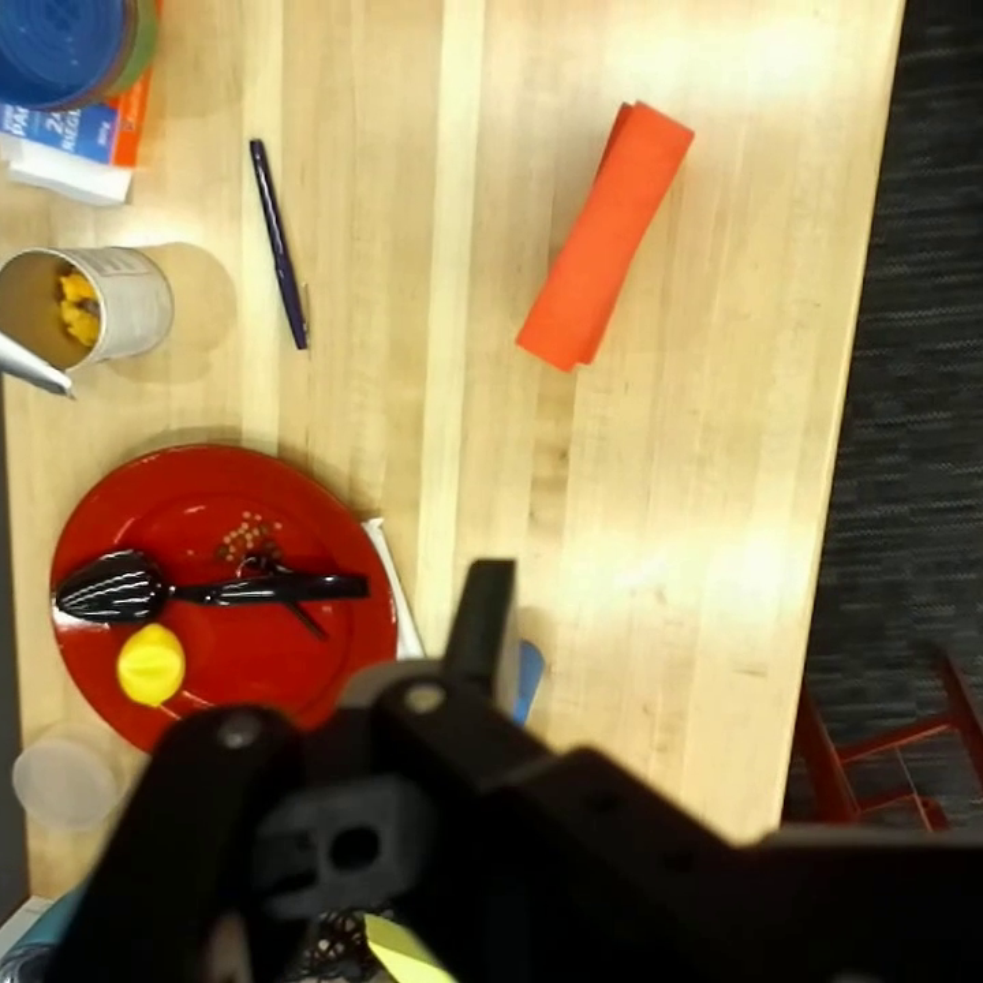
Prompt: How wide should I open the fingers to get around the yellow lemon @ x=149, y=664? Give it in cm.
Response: 5.3cm

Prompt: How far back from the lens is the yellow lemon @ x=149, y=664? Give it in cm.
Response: Around 71.8cm.

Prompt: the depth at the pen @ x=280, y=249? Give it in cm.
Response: Estimated at 67.9cm.

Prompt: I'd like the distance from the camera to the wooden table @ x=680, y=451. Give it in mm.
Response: I'd estimate 699mm.

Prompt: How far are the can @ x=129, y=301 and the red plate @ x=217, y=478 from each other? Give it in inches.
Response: About 5.3in apart.

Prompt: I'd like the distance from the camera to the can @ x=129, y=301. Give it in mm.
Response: Estimated at 650mm.

